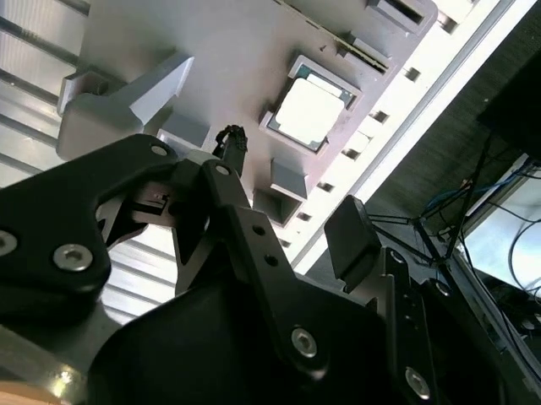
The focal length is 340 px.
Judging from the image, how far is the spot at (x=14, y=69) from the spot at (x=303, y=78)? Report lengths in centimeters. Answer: ~22.9 cm
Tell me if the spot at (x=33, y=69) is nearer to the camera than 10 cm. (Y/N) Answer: N
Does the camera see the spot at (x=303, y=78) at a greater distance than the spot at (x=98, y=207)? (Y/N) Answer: Y
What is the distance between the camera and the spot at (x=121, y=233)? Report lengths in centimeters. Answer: 10.3 cm or so.
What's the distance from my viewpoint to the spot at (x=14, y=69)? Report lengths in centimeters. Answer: Depth: 26.3 cm.
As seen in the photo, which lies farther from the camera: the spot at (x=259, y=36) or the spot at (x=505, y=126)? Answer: The spot at (x=505, y=126) is the more distant one.
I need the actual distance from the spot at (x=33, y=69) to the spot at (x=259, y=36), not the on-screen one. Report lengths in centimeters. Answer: Just about 18.2 cm.
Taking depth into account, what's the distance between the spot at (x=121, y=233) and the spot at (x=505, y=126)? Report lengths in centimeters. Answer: It comes to 126.6 cm.
